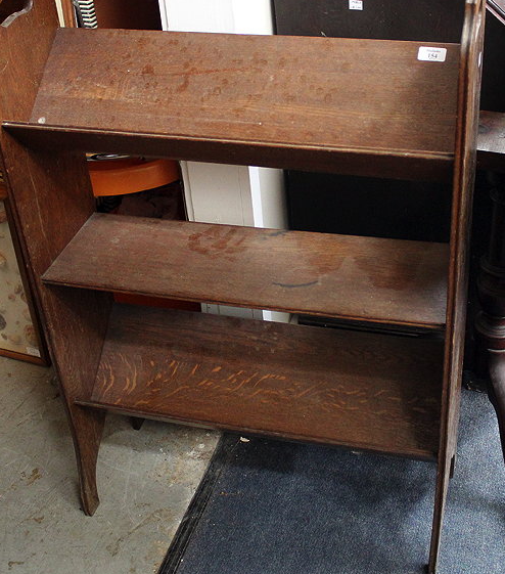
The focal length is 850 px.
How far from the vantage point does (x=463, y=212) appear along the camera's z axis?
4.89 feet

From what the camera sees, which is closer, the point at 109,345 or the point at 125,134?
the point at 125,134

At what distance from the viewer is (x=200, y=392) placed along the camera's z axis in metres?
2.02

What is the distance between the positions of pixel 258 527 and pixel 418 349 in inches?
23.2

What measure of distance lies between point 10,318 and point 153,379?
0.79 m

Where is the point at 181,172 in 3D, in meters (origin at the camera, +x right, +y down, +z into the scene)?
(-0.18, -0.29, 2.17)

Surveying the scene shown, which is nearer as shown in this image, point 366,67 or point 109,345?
point 366,67

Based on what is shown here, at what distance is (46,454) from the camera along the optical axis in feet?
7.71

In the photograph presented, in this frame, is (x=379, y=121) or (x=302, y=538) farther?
(x=302, y=538)

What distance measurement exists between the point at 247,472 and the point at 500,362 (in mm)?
710

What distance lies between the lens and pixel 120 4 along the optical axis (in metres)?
2.35

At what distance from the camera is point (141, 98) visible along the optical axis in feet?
5.57

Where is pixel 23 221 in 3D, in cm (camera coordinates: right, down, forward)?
(-48, -14, 176)

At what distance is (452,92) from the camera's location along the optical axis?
5.04ft

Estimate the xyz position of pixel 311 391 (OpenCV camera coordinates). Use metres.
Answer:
(0.14, 0.24, 1.97)

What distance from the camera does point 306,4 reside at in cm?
211

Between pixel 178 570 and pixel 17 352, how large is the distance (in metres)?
1.01

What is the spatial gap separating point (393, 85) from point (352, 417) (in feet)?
2.44

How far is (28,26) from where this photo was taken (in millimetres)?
1698

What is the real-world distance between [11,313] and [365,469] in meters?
1.19

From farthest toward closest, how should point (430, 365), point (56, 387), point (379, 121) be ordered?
point (56, 387) → point (430, 365) → point (379, 121)

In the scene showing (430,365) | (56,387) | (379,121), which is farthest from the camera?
(56,387)

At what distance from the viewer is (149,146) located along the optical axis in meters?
1.66
